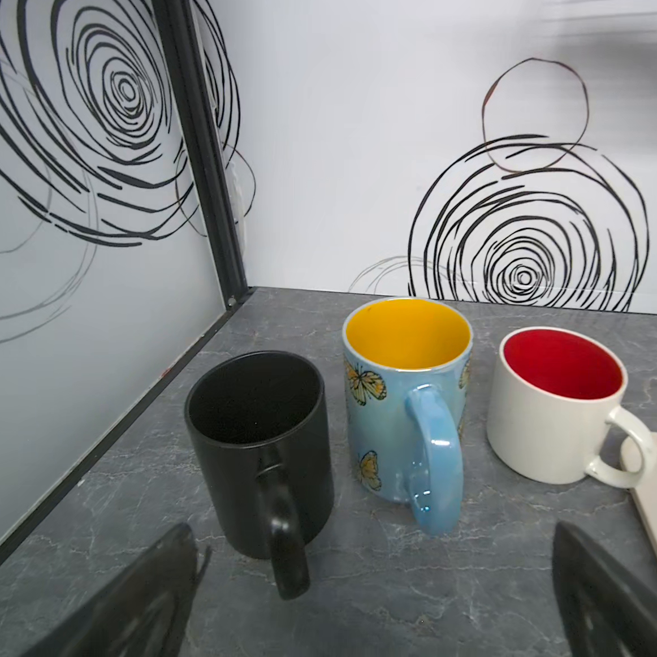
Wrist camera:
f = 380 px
Taken left-right from the claw, the mug @ (558,375) is located 0.15 meters to the right.
Looking down the gripper's axis, the fingertips are behind the mug @ (558,375) by 0.19 meters.
